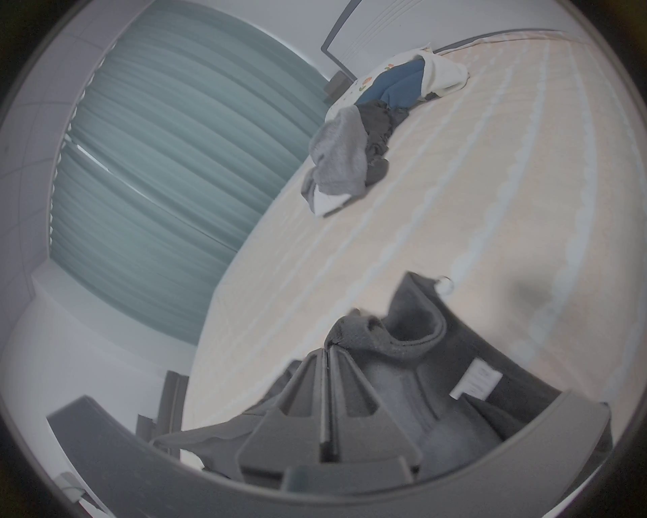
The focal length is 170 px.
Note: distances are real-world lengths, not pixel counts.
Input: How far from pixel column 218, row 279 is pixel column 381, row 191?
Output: Around 182.5 cm, point to point.
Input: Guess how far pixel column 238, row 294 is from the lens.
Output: It's 59.6 cm away.
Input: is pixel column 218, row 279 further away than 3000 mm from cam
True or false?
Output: false
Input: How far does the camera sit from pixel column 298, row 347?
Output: I'd say 21.8 cm.
